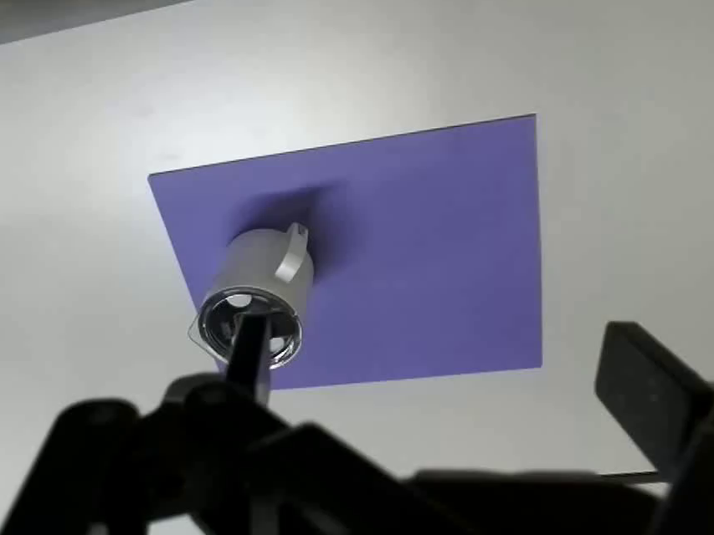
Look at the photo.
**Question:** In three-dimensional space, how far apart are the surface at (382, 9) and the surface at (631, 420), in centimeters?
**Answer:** 38.0

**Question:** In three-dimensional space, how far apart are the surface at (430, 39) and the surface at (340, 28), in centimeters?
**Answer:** 6.8

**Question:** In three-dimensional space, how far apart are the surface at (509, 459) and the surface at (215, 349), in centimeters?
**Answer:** 38.8

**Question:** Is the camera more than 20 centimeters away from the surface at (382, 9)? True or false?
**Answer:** True

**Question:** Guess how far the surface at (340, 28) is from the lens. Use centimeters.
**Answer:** 45.9

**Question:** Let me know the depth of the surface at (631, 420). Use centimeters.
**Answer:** 14.9

